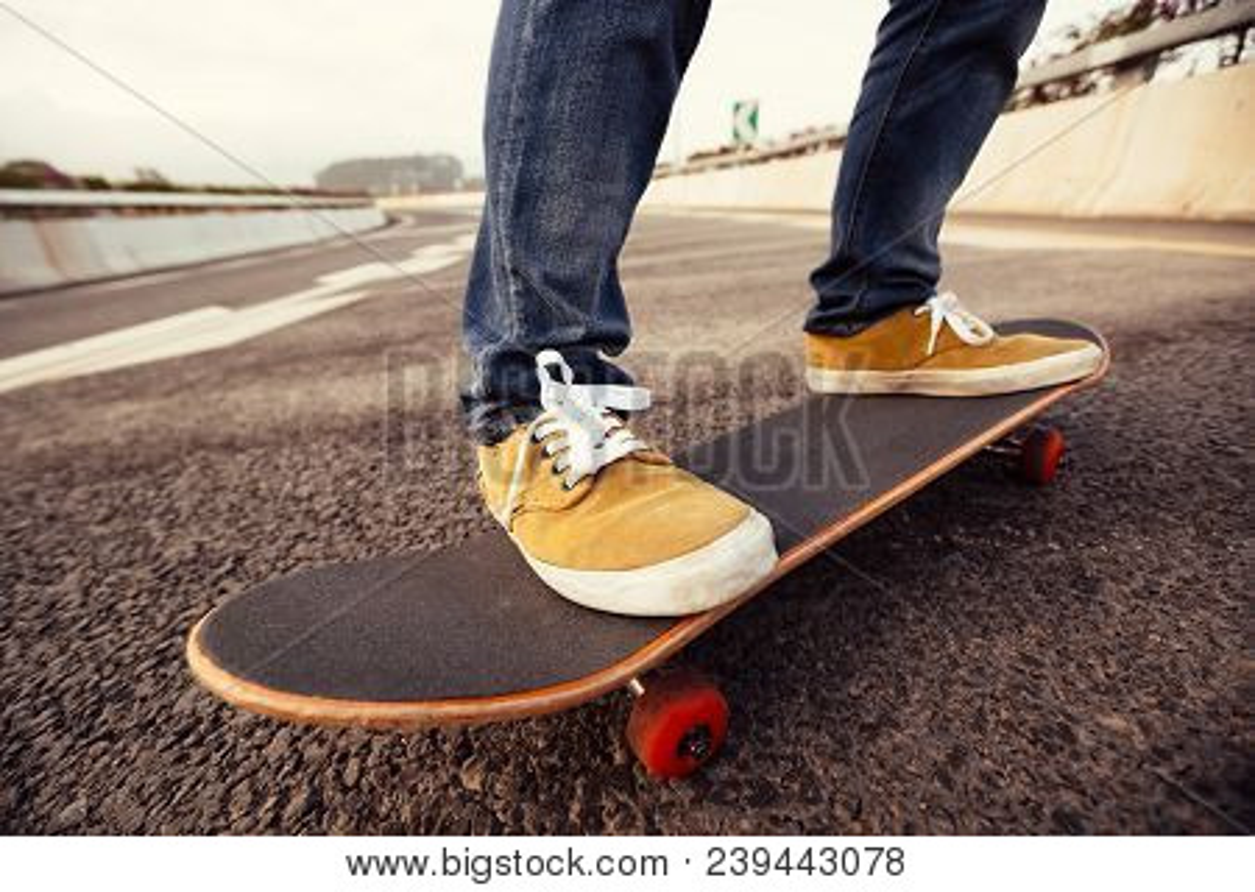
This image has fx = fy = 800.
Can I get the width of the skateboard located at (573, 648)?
It measures about 18.0cm.
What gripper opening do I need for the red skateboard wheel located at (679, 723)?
Maybe 5.3cm.
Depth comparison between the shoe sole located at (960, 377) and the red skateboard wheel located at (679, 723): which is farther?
The more distant is the shoe sole.
